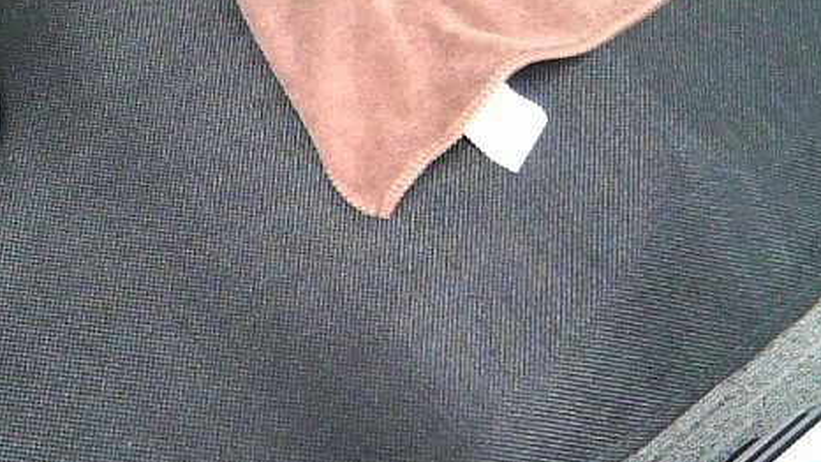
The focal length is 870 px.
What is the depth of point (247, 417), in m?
0.32
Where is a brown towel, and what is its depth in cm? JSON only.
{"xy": [386, 44], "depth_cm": 35.3}
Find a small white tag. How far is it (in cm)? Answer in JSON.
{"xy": [506, 127], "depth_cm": 34.4}
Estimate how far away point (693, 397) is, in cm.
32.3
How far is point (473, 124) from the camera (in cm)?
34.3
